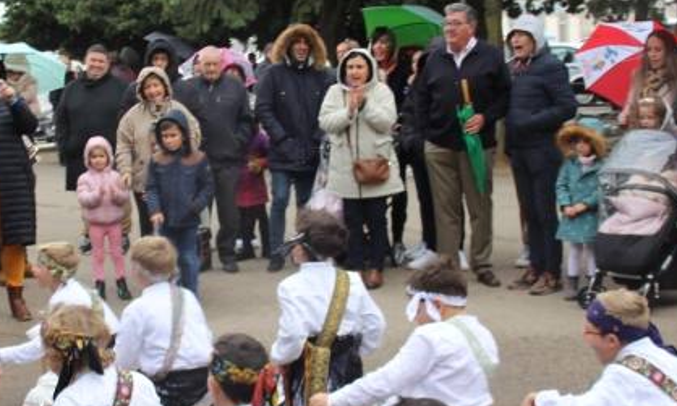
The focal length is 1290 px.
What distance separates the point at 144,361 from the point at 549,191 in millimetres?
4624

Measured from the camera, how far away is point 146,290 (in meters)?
6.64

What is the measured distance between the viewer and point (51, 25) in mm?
29124

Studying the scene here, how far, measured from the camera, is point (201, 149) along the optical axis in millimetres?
11190

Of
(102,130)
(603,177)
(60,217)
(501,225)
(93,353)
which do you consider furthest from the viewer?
(60,217)

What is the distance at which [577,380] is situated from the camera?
7630mm

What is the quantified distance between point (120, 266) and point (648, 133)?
4.33m

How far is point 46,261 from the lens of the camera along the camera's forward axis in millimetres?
6855

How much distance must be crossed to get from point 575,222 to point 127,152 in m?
3.69

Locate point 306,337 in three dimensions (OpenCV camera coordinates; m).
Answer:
(-0.15, 0.65, 6.24)

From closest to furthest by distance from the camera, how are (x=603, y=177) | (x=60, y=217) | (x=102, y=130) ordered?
(x=603, y=177), (x=102, y=130), (x=60, y=217)

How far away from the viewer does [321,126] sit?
1086 centimetres

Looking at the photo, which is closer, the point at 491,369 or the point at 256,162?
the point at 491,369

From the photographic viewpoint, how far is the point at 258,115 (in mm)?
11629

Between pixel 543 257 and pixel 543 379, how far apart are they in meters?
2.70

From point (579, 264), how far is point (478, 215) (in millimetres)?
1024

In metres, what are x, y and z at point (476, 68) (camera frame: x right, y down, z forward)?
(1.10, -1.06, 10.54)

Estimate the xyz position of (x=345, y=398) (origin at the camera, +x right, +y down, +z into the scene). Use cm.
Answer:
(3, 82, 537)

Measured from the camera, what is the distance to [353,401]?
17.7 feet

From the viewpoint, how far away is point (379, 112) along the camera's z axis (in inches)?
418

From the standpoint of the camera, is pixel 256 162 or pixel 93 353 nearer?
pixel 93 353

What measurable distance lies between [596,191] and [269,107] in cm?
319

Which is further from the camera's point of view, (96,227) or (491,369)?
(96,227)
